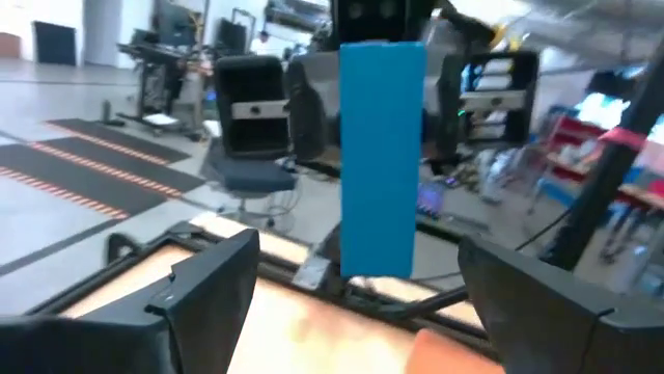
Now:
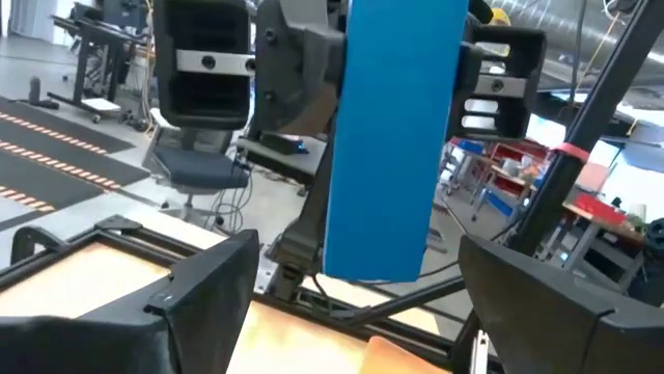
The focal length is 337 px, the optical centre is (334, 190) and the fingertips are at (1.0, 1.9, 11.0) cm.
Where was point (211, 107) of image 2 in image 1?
[259, 142]
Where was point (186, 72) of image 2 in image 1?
[239, 119]
